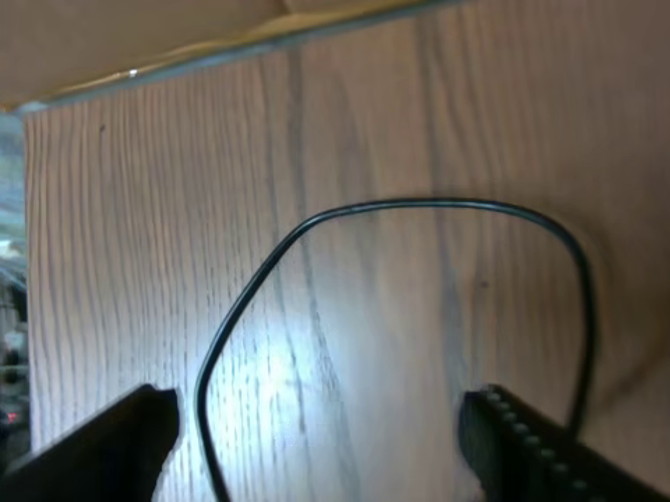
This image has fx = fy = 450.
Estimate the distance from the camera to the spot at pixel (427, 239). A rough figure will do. Approx. 22 cm
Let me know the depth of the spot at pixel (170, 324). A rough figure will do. Approx. 25 cm
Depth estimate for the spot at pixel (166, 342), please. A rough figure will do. Approx. 25 cm
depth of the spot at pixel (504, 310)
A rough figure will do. Approx. 21 cm
